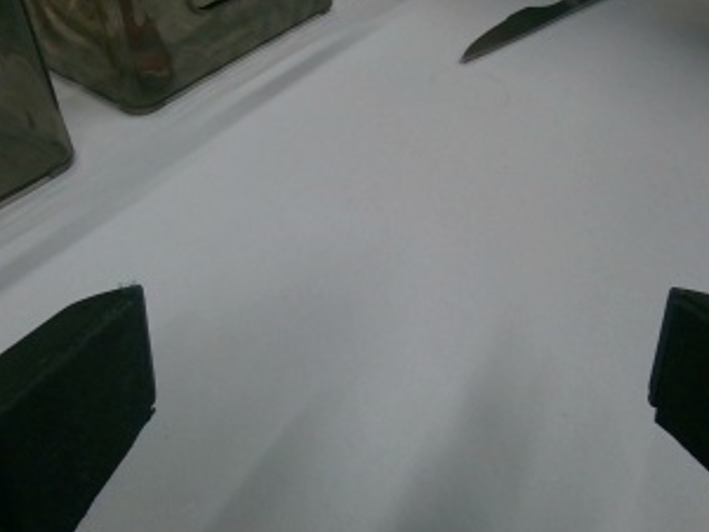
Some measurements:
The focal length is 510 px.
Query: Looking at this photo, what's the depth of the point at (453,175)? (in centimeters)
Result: 21.7
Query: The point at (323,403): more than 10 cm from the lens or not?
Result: yes
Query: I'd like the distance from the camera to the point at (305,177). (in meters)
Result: 0.205
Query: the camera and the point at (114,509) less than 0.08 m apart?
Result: no
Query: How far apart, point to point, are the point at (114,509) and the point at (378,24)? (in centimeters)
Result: 27.8
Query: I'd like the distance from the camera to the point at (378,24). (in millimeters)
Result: 300
